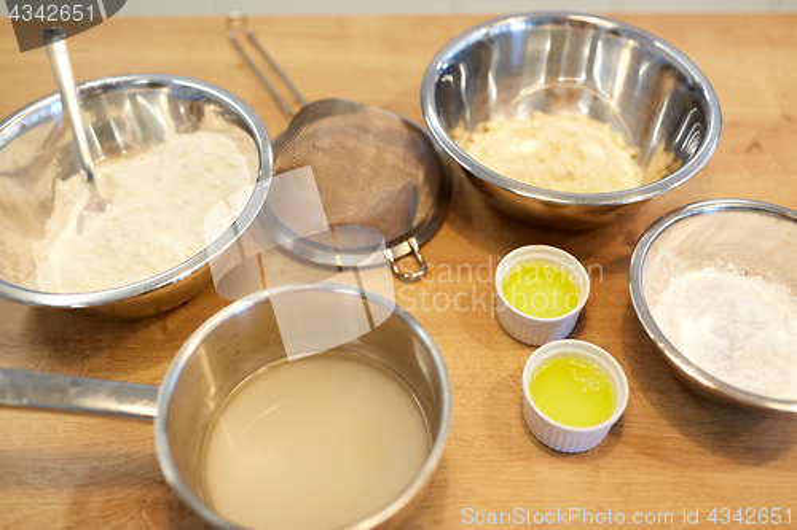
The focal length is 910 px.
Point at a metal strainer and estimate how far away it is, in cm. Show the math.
Position in the image: (357, 172)
Edge pixels: (230, 16), (424, 271)
Size in pixels = √((424 - 230)² + (271 - 16)²) = 320 px
Physical size ≈ 22.5 cm
Depth = focal length · physical size / size in pixels = 910 · 22.5 / 320 = 64.0 cm
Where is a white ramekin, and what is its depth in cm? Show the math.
Position in the image: (561, 430)
Edge pixels: (560, 449), (585, 342)
Size in pixels = √((585 - 560)² + (449 - 342)²) = 110 px
Physical size ≈ 6.3 cm
Depth = focal length · physical size / size in pixels = 910 · 6.3 / 110 = 52.1 cm
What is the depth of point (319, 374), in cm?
54.2
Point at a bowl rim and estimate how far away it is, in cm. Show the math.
Position in the image: (552, 193)
Edge pixels: (421, 88), (721, 129)
Size in pixels = √((721 - 421)² + (129 - 88)²) = 303 px
Physical size ≈ 20.4 cm
Depth = focal length · physical size / size in pixels = 910 · 20.4 / 303 = 61.3 cm
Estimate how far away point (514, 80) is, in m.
0.71
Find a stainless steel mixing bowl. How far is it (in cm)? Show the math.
Position in the image: (574, 86)
Edge pixels: (424, 80), (721, 124)
Size in pixels = √((721 - 424)² + (124 - 80)²) = 300 px
Physical size ≈ 22.5 cm
Depth = focal length · physical size / size in pixels = 910 · 22.5 / 300 = 68.2 cm
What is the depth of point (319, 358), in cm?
54.9
